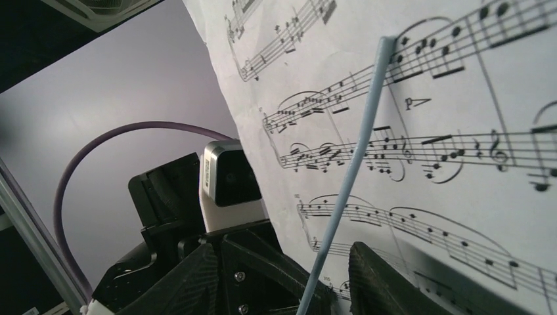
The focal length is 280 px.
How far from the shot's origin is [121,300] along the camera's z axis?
27.7cm

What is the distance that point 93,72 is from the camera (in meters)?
0.594

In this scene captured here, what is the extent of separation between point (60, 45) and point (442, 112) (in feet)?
11.963

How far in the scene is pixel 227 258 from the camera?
0.594 feet

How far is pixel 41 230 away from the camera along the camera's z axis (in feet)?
2.030

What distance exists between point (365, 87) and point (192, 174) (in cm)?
21.1

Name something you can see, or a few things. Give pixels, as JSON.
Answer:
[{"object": "wire", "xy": [355, 157]}]

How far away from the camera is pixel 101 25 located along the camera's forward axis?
2.577m

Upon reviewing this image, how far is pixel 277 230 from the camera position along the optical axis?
6.50 inches

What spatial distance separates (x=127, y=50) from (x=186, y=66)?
0.128 metres

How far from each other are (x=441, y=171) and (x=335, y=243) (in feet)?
0.236

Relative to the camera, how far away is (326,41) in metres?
0.090

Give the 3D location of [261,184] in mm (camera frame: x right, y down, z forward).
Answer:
(-11, 14, 165)

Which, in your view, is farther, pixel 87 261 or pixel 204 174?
pixel 87 261

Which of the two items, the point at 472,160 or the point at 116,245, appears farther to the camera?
the point at 116,245

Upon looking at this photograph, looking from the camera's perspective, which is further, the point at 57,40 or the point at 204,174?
the point at 57,40

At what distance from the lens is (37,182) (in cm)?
61.5

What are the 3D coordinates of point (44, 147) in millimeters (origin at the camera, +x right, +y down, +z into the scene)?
(-511, -28, 608)
